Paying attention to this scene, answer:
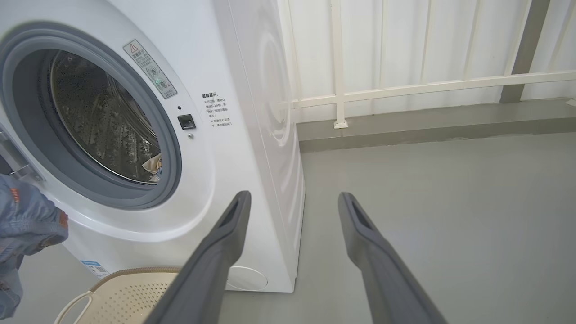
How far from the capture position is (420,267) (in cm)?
52.2

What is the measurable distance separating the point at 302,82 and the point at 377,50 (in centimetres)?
34.4

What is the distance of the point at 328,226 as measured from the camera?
683 mm

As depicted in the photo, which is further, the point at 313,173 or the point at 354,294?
the point at 313,173

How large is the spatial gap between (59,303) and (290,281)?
0.680m

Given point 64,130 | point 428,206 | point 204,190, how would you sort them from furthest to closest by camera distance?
point 428,206 → point 64,130 → point 204,190

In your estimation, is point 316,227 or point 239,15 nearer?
point 239,15

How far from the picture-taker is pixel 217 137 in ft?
1.021

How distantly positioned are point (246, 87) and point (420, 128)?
0.928 meters

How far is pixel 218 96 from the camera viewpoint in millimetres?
281

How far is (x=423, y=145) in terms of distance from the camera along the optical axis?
3.215ft

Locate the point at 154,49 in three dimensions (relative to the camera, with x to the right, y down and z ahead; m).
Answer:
(-0.177, -0.143, 0.276)

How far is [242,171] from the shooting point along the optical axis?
33.7 centimetres

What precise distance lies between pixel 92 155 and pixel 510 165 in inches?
50.43

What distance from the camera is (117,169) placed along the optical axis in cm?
53.1

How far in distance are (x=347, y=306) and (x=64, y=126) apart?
728 mm

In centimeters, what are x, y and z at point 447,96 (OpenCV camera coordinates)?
(76.6, -31.2, 106.6)

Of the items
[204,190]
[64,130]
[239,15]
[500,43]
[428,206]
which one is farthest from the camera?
[500,43]

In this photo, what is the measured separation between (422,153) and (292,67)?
0.669 metres

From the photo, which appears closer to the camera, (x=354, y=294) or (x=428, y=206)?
(x=354, y=294)

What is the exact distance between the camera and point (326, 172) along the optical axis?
3.082ft

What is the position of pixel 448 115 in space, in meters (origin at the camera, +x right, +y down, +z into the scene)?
(0.743, -0.209, 1.029)

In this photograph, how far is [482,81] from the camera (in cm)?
94.3
